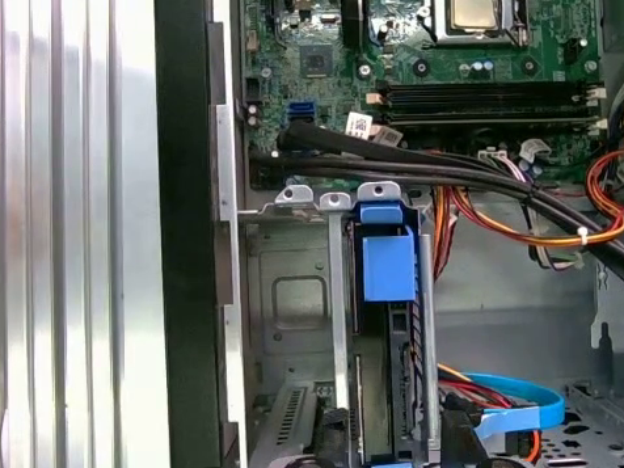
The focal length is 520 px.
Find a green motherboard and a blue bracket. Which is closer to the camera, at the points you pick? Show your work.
Green motherboard: pixel (300, 62), depth ≈ 34.8 cm
Blue bracket: pixel (544, 416), depth ≈ 18.9 cm
Depths: 18.9 < 34.8
Closer to the camera: blue bracket
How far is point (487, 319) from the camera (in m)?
0.367
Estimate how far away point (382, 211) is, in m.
0.204
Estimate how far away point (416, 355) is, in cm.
21.7
